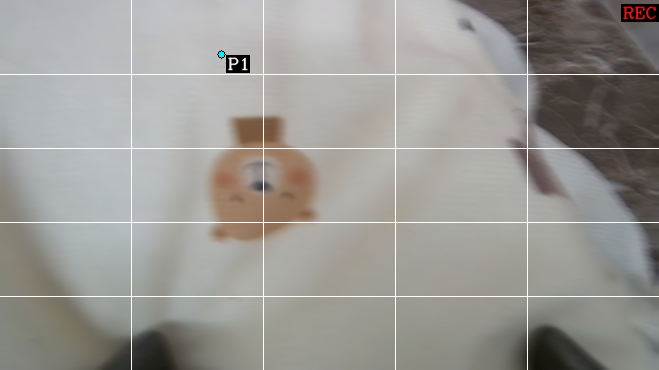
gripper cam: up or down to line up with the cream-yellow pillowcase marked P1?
Up.
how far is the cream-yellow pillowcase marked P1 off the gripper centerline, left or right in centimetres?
Left 3.4 cm.
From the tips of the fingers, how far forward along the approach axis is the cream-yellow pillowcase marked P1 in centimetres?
3.4 cm.
